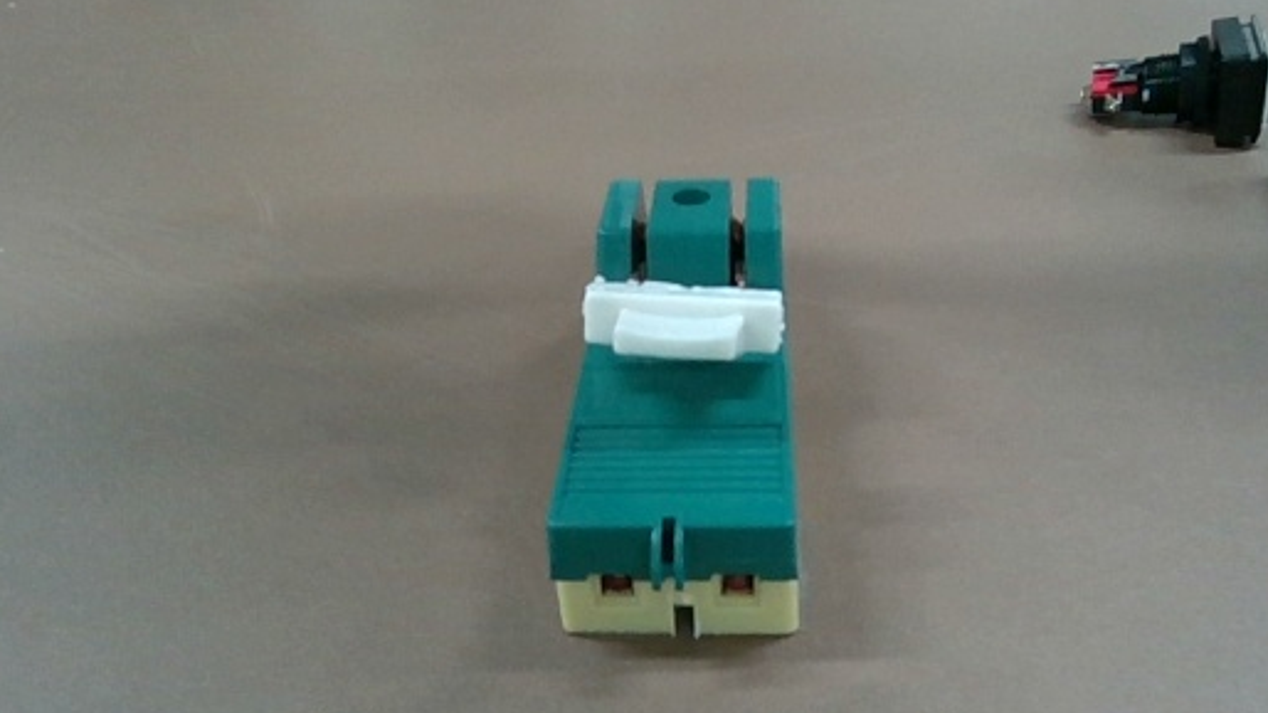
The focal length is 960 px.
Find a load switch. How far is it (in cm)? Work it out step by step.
Location: (679, 423)
Endpoints: (571, 408), (790, 408)
Size in the image = 790 - 571 = 219 px
True size ~ 4.2 cm
Depth = focal length * true size / size in the image = 960 * 4.2 / 219 = 18.4 cm
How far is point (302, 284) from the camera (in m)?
0.291
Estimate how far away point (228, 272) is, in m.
0.298
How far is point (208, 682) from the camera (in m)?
0.173
